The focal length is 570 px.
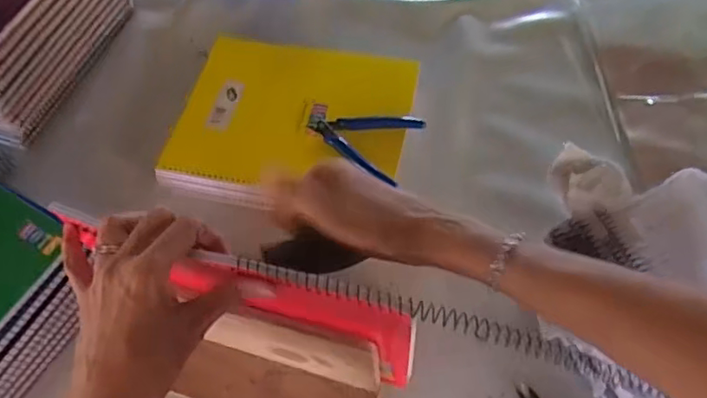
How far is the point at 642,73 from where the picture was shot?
65.7 centimetres

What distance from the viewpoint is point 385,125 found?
0.605 metres

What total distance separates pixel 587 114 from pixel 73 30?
58.7cm

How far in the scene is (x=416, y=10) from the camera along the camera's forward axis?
70.5cm

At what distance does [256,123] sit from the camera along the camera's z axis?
61.3cm

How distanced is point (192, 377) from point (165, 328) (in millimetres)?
190

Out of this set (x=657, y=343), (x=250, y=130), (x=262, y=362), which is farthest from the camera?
(x=250, y=130)

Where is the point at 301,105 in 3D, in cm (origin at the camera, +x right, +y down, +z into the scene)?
(-5.6, -10.3, 62.7)

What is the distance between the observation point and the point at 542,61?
668mm

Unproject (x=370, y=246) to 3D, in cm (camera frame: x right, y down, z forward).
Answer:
(1.0, 2.9, 35.3)

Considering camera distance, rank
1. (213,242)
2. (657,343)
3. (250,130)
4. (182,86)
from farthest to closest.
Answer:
(182,86), (250,130), (213,242), (657,343)

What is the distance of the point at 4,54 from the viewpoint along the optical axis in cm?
59.2

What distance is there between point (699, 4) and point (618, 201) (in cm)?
29.6

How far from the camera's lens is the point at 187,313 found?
0.345 m

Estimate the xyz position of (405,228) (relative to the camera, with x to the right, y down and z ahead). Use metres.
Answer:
(0.032, 0.018, 0.354)

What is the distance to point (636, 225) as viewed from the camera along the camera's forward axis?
1.797ft

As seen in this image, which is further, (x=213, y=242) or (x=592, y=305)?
(x=213, y=242)

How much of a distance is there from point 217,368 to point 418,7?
0.478 m

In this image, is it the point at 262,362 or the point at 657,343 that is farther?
the point at 262,362

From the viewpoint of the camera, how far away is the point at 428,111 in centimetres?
63.9

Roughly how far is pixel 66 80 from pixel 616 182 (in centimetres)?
61.7

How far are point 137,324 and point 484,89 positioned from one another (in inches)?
18.34

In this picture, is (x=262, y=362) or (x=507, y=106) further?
(x=507, y=106)
